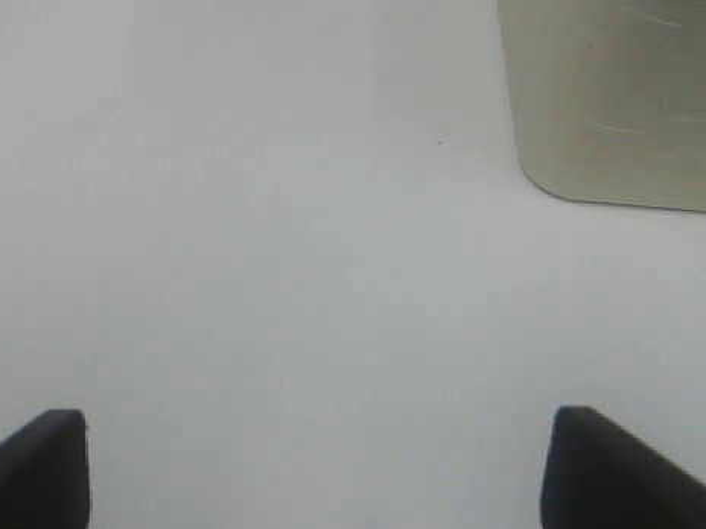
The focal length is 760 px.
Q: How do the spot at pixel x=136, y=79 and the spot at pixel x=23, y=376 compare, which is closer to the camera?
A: spot at pixel x=23, y=376
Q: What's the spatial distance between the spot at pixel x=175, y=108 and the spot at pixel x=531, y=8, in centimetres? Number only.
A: 20.7
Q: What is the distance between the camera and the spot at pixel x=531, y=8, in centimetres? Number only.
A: 42.4
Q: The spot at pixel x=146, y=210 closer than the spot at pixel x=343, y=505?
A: Nope
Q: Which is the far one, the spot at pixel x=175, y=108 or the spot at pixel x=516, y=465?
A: spot at pixel x=175, y=108
